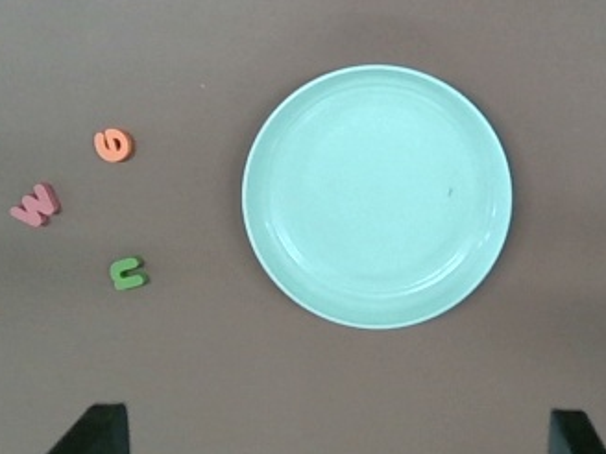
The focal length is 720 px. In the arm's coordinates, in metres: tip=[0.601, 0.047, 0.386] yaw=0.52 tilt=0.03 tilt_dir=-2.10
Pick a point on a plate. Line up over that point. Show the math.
Plate: at (377, 176)
Spot straight below the gripper: (387, 177)
Offset right in the picture: about -0.006 m
Offset up in the picture: about 0.001 m
Picture right, in the arm's axes = (cos(yaw), sin(yaw)) = (cos(0.52), sin(0.52)) = (0.868, 0.497)
Picture up, in the arm's axes = (-sin(yaw), cos(yaw)) = (-0.497, 0.868)
Move = offset right * picture right + offset up * picture up = -0.006 * (0.868, 0.497) + 0.001 * (-0.497, 0.868) = (-0.006, -0.002) m
New position = tip + move = (0.601, 0.047) + (-0.006, -0.002) = (0.595, 0.045) m
Distance to move = sqrt((-0.006)^2 + (-0.002)^2) = 0.006 m
Lined up already (within 0.02 m)? 0.006 < 0.02, so yes
